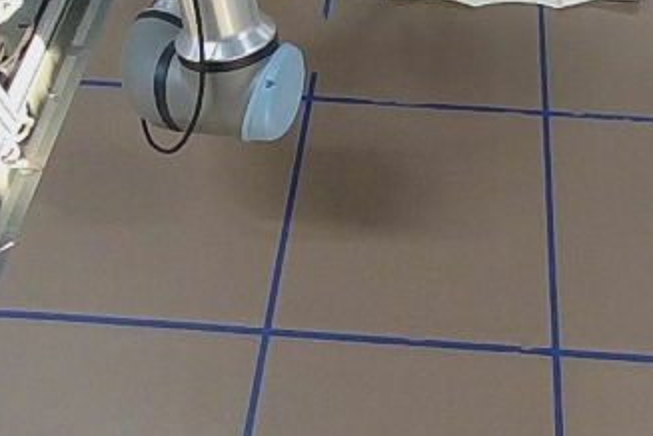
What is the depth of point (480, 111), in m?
1.235
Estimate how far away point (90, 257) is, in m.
1.083
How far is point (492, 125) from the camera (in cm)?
122.0
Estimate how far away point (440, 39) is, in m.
1.327
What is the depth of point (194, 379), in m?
0.983
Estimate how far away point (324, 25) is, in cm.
134.8
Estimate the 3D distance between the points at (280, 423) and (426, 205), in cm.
37.2
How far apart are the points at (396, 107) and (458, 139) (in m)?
0.121
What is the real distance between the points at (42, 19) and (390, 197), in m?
1.668
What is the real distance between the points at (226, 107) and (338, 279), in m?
0.345
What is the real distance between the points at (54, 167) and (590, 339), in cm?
85.7
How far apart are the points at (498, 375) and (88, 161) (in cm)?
71.5
